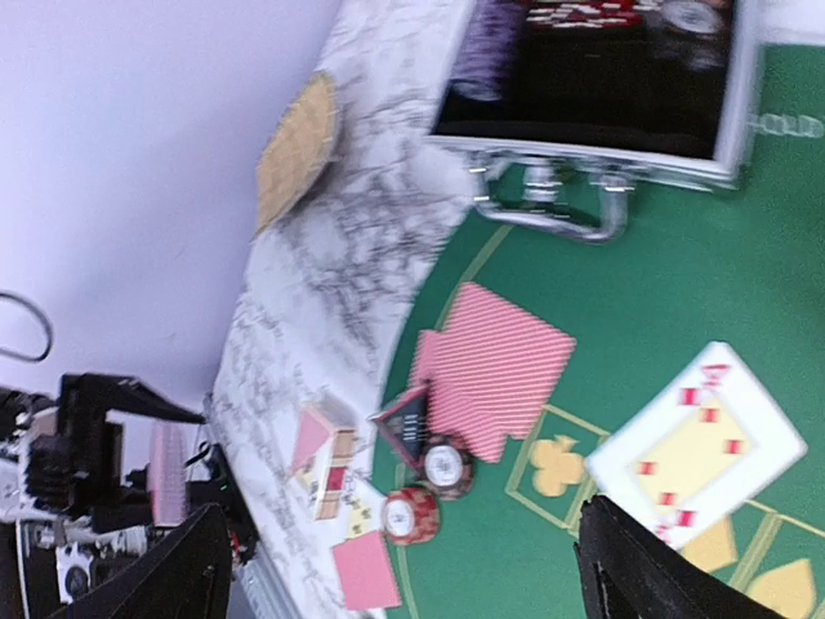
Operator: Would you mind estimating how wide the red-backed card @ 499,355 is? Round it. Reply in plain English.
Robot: Roughly 0.06 m.
